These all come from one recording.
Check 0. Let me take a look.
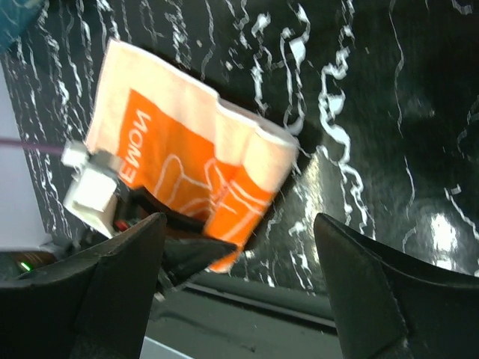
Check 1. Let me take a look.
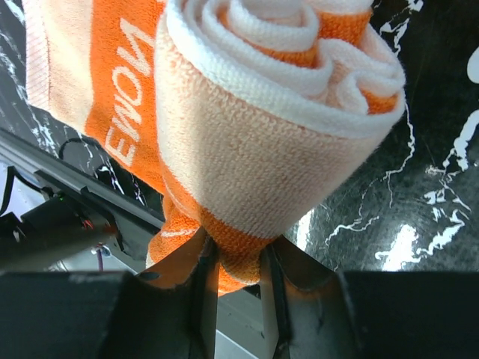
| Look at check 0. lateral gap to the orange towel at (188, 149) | Left 6.4 centimeters. |
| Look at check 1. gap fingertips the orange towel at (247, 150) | 7.5 centimeters. |
